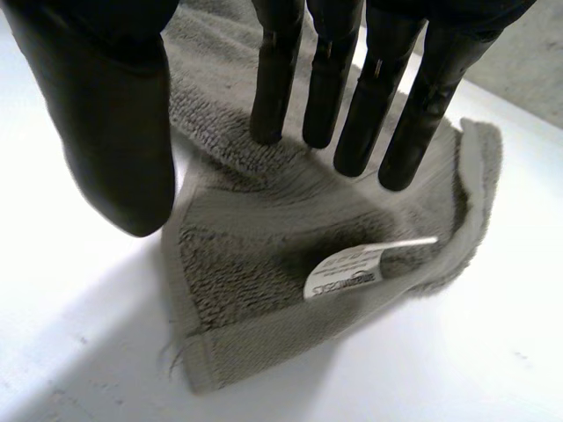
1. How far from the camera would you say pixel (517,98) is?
Approx. 0.651 m.
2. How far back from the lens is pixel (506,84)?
Approx. 0.650 m.
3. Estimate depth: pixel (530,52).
Approx. 0.612 m.
